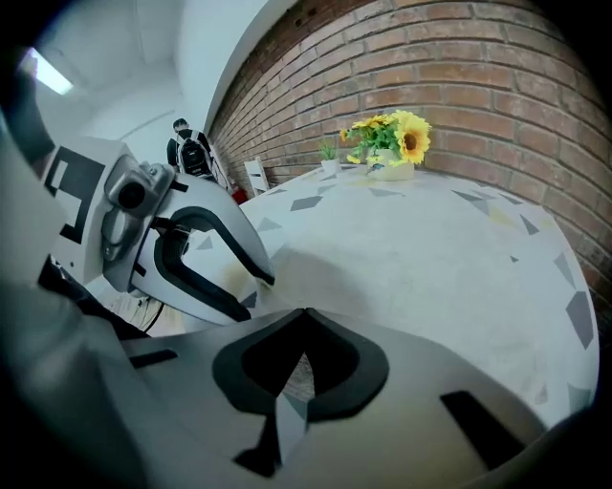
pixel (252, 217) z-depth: 13in
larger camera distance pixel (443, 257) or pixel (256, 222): pixel (256, 222)
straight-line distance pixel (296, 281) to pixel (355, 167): 19in
